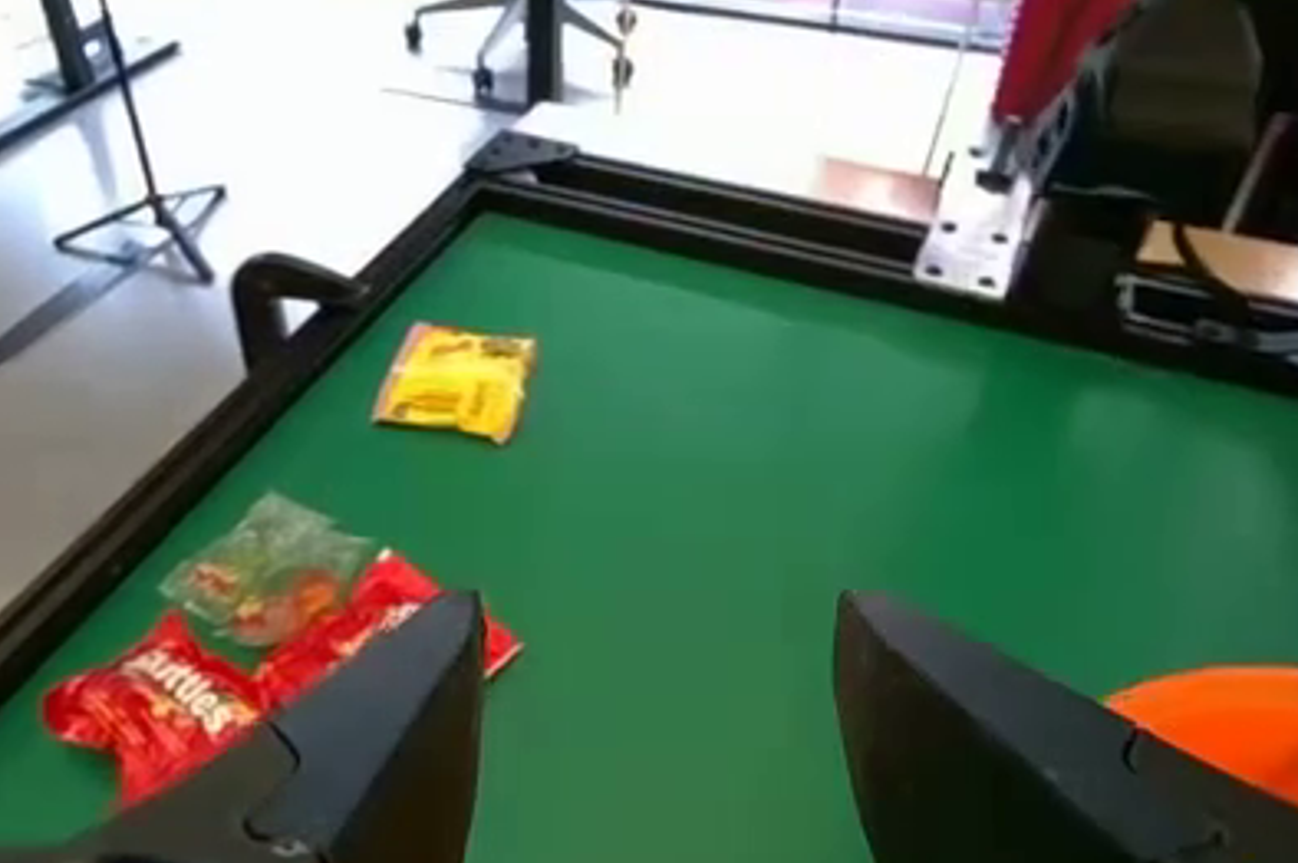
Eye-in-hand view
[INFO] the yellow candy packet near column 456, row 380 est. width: 7.0 centimeters.
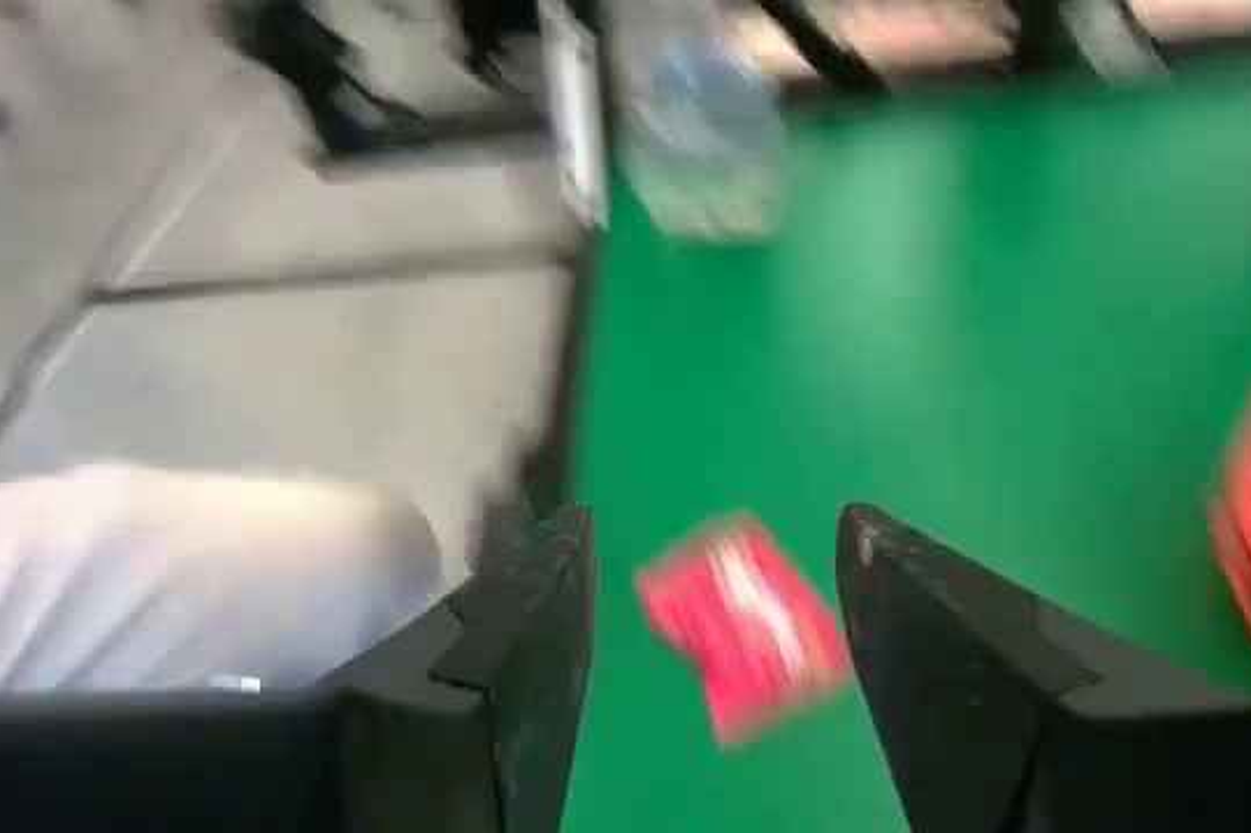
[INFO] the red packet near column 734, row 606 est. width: 6.6 centimeters.
